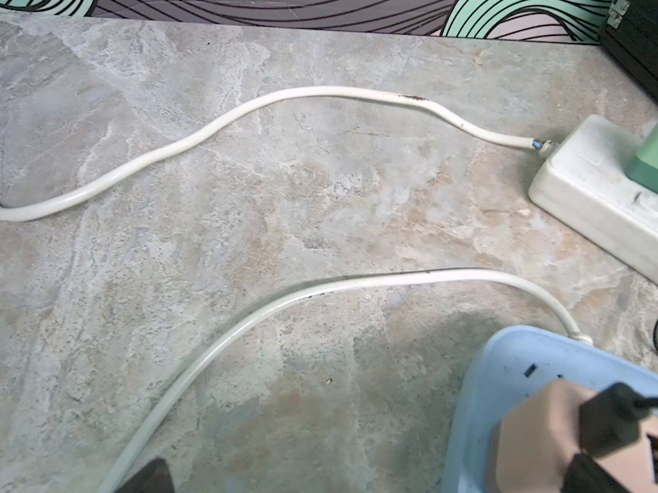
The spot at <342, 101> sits 30 cm from the camera.
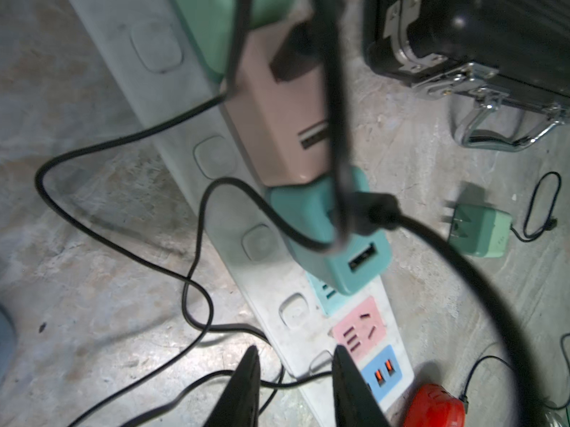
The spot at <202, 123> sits 10 cm from the camera.
